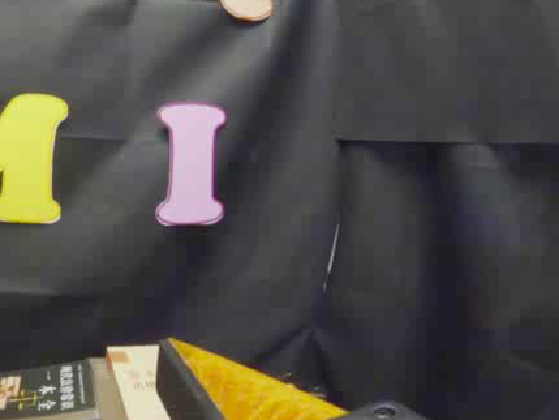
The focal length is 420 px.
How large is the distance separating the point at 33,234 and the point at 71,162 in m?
0.194

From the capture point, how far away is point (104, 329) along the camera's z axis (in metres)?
0.875

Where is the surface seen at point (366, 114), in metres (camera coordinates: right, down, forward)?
(0.244, -0.261, 1.055)

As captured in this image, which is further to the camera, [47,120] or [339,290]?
[339,290]

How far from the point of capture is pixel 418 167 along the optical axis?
3.179 ft

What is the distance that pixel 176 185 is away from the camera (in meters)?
0.919

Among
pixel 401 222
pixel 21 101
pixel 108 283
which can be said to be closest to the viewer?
pixel 21 101

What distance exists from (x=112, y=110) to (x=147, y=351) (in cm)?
57.9

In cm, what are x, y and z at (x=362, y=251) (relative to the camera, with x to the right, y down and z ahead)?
(22.9, 12.2, 108.7)

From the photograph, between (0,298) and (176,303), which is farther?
(176,303)

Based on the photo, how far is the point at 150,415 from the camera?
1.775 ft

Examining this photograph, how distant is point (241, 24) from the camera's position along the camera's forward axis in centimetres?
96.8

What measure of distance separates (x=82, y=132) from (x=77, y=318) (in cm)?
47.9

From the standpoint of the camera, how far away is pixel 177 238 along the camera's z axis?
0.937m

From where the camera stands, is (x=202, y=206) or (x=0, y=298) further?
(x=202, y=206)

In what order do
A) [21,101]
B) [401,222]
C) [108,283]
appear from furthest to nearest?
[401,222]
[108,283]
[21,101]

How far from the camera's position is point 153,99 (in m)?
0.866

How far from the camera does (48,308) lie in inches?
31.13

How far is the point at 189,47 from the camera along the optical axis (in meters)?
0.893

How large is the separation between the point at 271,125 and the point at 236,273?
1.374ft

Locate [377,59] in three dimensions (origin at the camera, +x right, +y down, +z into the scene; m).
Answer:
(0.289, -0.407, 1.008)

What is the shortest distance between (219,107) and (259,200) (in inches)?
10.71

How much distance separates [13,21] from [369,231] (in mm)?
1012
